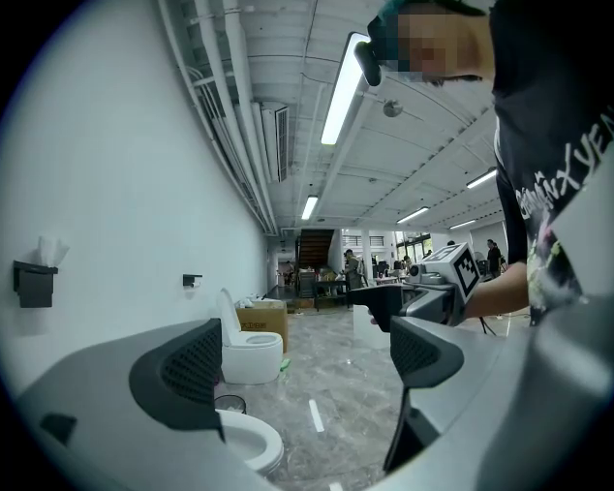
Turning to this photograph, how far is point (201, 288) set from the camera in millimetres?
1301

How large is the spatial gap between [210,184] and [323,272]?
3.932 metres

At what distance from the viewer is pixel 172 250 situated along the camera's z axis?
922 millimetres

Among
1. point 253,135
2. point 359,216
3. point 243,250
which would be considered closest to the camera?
point 253,135

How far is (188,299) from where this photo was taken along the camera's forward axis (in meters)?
1.058

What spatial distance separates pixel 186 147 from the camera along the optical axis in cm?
95.6

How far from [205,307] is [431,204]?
563.9 cm

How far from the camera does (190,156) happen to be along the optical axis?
1.041 meters

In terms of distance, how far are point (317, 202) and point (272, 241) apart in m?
2.277

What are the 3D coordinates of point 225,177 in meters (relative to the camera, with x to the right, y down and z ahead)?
(-1.203, -1.001, 1.888)

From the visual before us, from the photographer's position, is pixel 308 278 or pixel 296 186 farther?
pixel 308 278

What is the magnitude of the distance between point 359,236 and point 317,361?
396.6 cm

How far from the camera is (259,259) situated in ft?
13.579

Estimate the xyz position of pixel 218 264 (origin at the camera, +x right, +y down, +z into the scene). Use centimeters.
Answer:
(-114.7, 24.9, 172.3)

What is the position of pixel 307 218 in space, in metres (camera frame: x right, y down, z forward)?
(0.013, -0.747, 3.978)

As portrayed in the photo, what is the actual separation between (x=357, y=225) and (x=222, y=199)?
13.182 feet

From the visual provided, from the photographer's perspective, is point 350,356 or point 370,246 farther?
point 370,246

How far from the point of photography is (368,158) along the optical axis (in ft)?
7.111

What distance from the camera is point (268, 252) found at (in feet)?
16.225

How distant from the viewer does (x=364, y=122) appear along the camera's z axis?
4.938 ft

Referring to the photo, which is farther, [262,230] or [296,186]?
[262,230]

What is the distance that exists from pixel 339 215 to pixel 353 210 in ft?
1.589

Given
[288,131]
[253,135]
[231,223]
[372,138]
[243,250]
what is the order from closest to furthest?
[253,135] → [288,131] → [372,138] → [231,223] → [243,250]
